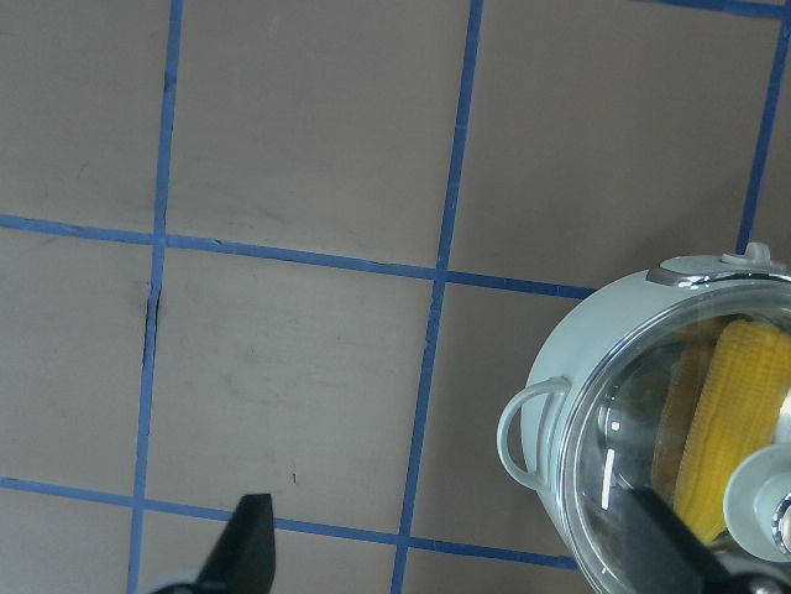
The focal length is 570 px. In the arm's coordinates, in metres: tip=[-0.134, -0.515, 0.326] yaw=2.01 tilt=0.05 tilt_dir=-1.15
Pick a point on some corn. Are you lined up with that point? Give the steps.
Corn: pixel (748, 378)
Spot straight below the gripper: (431, 326)
Offset right in the picture ≈ 0.214 m
Offset up in the picture ≈ -0.021 m
Picture right, in the arm's axes = (cos(yaw), sin(yaw)) = (cos(2.01), sin(2.01)) = (-0.425, 0.905)
Picture up, in the arm's axes = (-sin(yaw), cos(yaw)) = (-0.905, -0.425)
Move = offset right × picture right + offset up × picture up = 0.214 × (-0.425, 0.905) + (-0.021) × (-0.905, -0.425) = (-0.072, 0.203) m
New position = tip + move = (-0.134, -0.515) + (-0.072, 0.203) = (-0.206, -0.312) m
Distance to move = √((-0.072)² + 0.203²) = 0.215 m
Lined up (within 0.02 m)? 0.215 ≥ 0.02, so no
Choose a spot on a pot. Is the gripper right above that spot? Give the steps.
Pot: pixel (660, 383)
Spot straight below the gripper: (431, 326)
Offset right in the picture ≈ 0.177 m
Offset up in the picture ≈ -0.039 m
Picture right, in the arm's axes = (cos(yaw), sin(yaw)) = (cos(2.01), sin(2.01)) = (-0.425, 0.905)
Picture up, in the arm's axes = (-sin(yaw), cos(yaw)) = (-0.905, -0.425)
Move = offset right × picture right + offset up × picture up = 0.177 × (-0.425, 0.905) + (-0.039) × (-0.905, -0.425) = (-0.040, 0.177) m
New position = tip + move = (-0.134, -0.515) + (-0.040, 0.177) = (-0.174, -0.338) m
Distance to move = √((-0.040)² + 0.177²) = 0.181 m
Lined up (within 0.02 m)? 0.181 ≥ 0.02, so no
